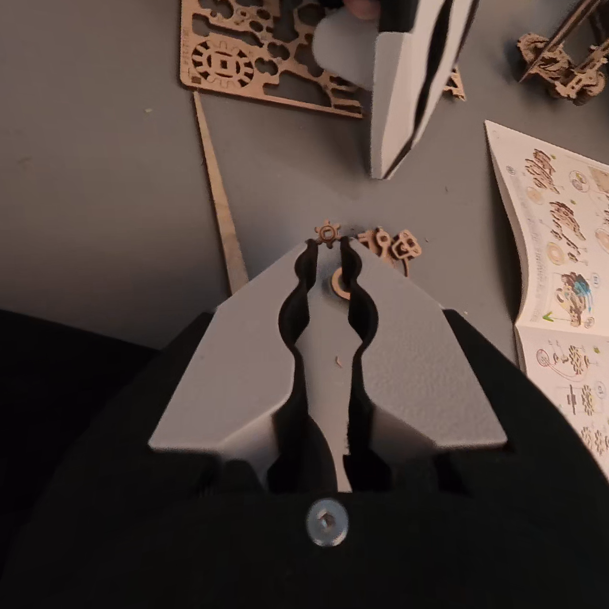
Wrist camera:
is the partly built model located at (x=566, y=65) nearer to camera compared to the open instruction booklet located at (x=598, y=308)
no
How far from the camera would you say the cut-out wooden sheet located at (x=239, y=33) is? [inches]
The cut-out wooden sheet located at (x=239, y=33) sits about 7.4 in away.
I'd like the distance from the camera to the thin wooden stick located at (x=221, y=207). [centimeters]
16.2 cm from the camera.
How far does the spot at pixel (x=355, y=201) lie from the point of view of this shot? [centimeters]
It's 18.9 cm away.
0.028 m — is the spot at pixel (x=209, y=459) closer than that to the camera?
no
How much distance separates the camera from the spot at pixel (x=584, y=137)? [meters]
0.274 m.
